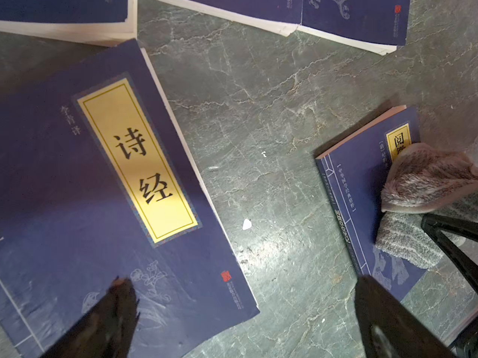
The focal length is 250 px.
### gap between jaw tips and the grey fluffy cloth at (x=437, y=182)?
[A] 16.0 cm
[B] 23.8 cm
B

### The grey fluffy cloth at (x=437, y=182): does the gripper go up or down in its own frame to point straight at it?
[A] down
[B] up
A

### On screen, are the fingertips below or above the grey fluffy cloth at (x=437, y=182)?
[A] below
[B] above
A

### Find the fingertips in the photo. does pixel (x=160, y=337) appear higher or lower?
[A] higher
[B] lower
B

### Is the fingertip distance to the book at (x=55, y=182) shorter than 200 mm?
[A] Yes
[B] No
A

